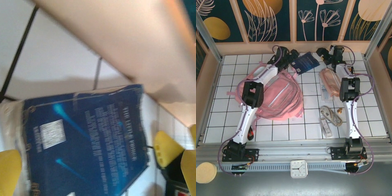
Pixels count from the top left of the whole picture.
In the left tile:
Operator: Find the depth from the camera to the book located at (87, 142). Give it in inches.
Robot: approximately 6.8in
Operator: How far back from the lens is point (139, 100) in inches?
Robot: approximately 10.6in
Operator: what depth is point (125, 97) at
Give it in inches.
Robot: approximately 9.6in
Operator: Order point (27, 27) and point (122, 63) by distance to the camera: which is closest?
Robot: point (27, 27)
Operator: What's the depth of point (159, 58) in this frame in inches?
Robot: approximately 8.7in
